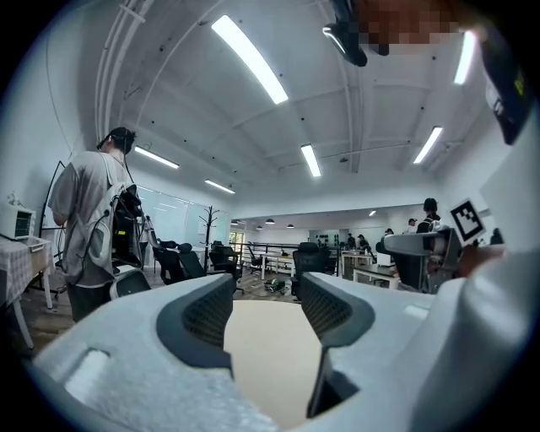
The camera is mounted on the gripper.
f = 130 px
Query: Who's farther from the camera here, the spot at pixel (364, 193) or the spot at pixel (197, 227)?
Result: The spot at pixel (197, 227)
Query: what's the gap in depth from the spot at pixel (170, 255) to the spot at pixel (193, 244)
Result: 265 centimetres
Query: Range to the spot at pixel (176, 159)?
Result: 347 centimetres
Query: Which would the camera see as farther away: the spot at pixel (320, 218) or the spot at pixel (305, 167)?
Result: The spot at pixel (320, 218)
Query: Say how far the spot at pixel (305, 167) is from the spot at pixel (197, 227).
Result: 446 centimetres
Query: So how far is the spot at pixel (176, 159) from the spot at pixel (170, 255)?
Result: 349 centimetres
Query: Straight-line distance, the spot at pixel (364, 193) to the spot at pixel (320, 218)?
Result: 201 centimetres
